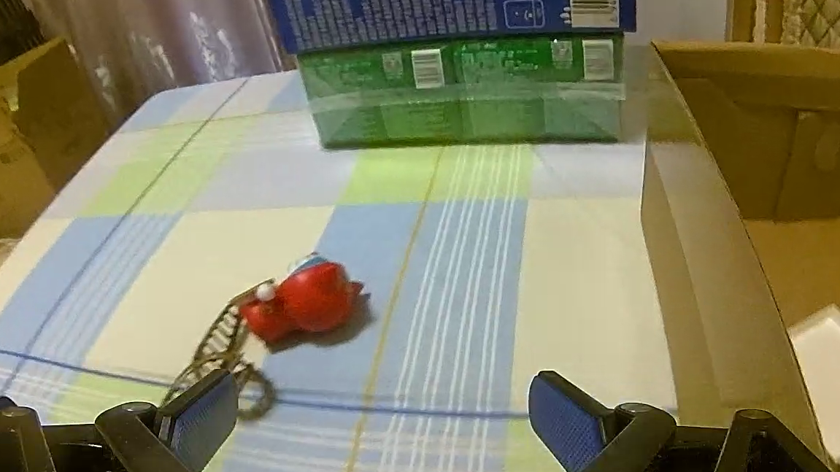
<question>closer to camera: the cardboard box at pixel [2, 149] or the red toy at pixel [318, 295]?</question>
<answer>red toy</answer>
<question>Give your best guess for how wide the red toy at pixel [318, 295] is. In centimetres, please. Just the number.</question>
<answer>3.8</answer>
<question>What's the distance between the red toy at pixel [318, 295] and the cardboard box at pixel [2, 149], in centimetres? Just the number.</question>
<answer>107.4</answer>
